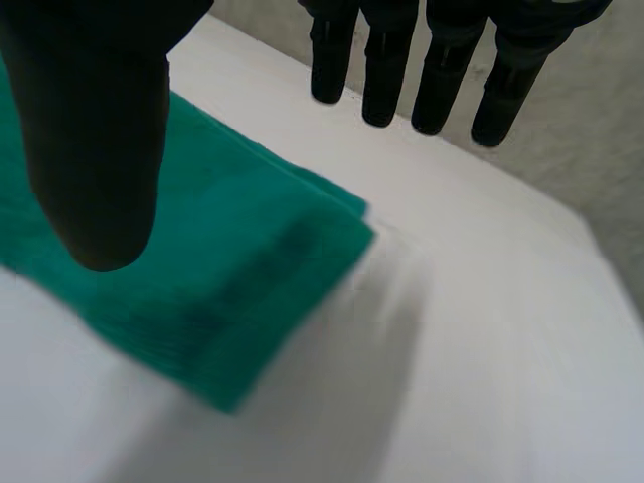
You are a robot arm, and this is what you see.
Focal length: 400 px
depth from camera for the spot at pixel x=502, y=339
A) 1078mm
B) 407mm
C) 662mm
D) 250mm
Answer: D) 250mm
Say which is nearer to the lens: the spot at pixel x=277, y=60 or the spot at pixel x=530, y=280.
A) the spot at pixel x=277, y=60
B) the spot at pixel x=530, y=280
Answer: B) the spot at pixel x=530, y=280
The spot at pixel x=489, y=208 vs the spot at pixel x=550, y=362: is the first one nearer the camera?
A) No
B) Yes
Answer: A) No
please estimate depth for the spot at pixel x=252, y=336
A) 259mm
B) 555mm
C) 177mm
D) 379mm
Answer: C) 177mm
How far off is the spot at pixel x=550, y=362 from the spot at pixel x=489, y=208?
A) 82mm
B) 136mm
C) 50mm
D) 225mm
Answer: D) 225mm
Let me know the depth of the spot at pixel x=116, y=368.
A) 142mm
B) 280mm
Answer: A) 142mm
